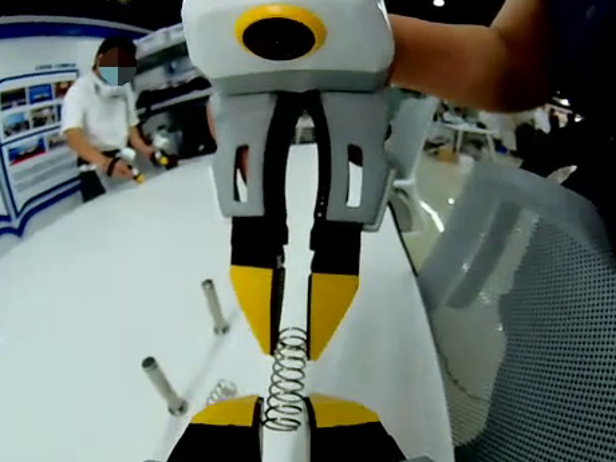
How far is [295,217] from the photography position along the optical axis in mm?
527

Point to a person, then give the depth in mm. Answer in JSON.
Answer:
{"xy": [111, 115], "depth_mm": 1107}

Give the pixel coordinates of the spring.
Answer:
[287,374]

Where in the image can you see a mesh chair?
(539, 338)

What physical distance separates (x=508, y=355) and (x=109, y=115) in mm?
1623

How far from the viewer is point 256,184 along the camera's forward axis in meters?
0.123

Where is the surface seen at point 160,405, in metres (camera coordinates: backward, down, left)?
(-0.174, 0.138, 0.117)

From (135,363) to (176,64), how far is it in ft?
10.472

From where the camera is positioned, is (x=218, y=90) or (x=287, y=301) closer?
(x=218, y=90)

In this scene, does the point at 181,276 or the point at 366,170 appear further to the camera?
the point at 181,276

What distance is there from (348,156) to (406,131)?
1.187 m

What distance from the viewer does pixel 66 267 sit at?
41.3 centimetres

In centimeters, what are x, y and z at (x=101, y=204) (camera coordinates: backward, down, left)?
(-86.8, -12.5, 77.4)

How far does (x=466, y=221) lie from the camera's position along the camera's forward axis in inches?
10.58

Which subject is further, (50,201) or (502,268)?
(50,201)

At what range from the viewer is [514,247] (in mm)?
205

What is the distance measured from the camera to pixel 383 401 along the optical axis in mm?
180

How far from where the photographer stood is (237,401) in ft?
0.299

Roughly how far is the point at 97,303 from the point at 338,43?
0.405 metres

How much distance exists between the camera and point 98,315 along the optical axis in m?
0.279
